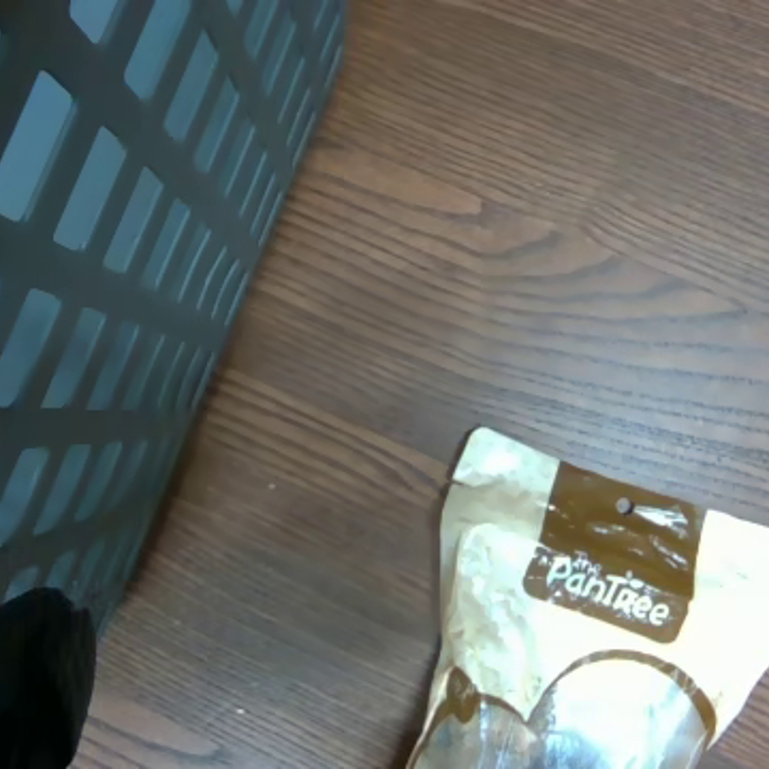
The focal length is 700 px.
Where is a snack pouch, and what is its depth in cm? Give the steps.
Pixel: (618, 590)
Edge pixels: (441, 596), (760, 676)
Size in the image = sqrt((760 - 441)^2 + (676 - 596)^2) = 329 px
Physical size ≈ 14.5 cm
Depth = focal length * physical size / size in the image = 700 * 14.5 / 329 = 30.9 cm
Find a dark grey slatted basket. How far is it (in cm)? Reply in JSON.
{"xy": [16, 159], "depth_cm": 12.3}
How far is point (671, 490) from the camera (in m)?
0.32
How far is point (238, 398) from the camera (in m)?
0.33
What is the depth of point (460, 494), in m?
0.31
